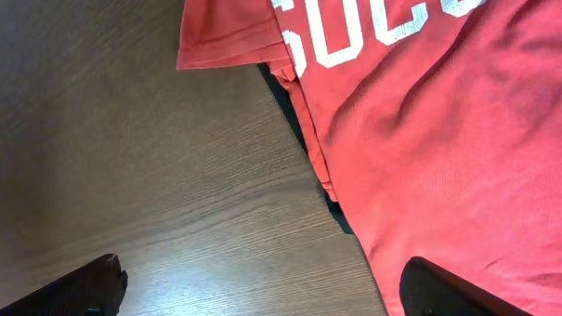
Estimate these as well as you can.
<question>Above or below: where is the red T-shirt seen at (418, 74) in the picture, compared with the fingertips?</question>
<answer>above</answer>
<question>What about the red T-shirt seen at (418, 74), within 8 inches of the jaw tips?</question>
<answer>yes</answer>
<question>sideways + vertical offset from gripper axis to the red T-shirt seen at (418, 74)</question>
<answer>right by 3.5 inches, then up by 1.8 inches</answer>
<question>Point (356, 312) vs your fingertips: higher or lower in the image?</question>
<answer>lower</answer>
